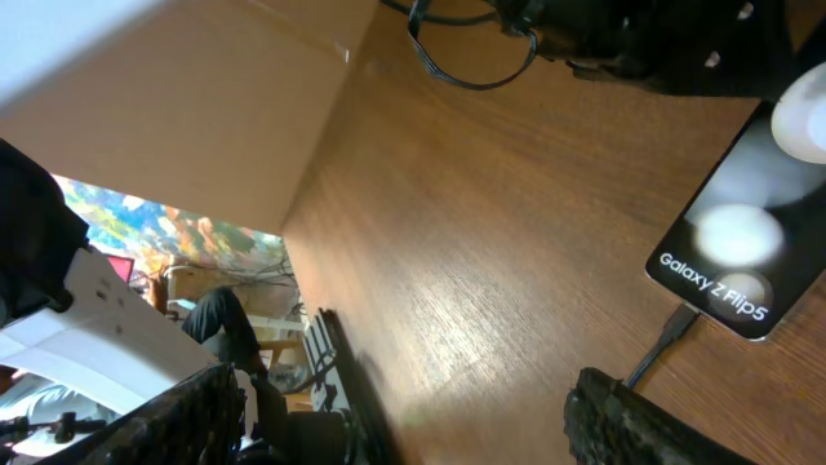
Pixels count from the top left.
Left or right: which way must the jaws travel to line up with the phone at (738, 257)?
Right
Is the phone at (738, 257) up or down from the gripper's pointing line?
Down
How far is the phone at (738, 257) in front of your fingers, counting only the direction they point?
Around 12.6 centimetres
